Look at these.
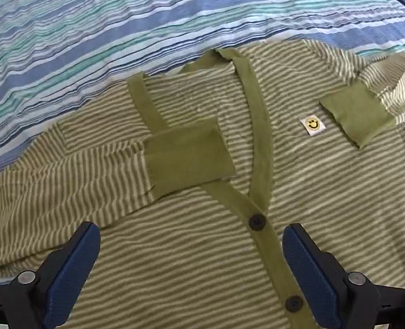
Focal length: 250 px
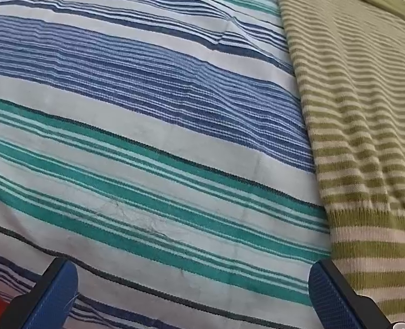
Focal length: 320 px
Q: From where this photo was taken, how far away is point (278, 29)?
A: 21.9 centimeters
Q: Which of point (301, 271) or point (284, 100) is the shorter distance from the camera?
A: point (301, 271)
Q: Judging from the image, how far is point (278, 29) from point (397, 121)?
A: 10.6 centimeters
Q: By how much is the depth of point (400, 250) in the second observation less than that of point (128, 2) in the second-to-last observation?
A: 31.5 centimeters
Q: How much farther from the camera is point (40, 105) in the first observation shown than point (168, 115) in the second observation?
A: 17.8 centimeters
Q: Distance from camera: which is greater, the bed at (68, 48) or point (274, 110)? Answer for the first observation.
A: the bed at (68, 48)
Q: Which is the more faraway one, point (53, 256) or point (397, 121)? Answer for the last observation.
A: point (397, 121)
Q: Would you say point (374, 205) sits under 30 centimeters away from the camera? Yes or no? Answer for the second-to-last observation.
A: yes
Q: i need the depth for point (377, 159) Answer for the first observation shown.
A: 24.3 centimeters
